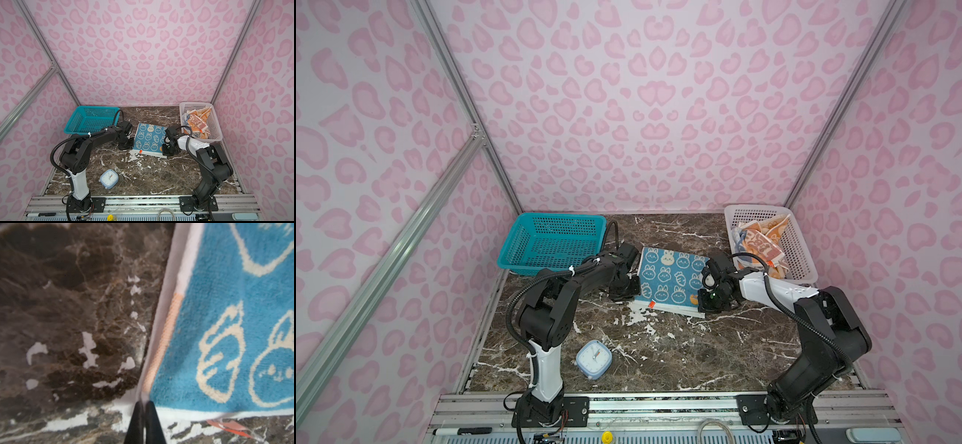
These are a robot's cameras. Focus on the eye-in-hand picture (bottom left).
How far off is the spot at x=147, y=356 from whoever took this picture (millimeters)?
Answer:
91
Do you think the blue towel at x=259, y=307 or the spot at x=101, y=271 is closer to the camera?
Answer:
spot at x=101, y=271
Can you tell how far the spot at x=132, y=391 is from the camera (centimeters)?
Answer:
9.9
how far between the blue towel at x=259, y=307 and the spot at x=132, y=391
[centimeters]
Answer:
9.3
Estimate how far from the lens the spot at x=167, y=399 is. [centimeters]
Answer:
10.3
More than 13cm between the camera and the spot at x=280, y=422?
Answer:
yep
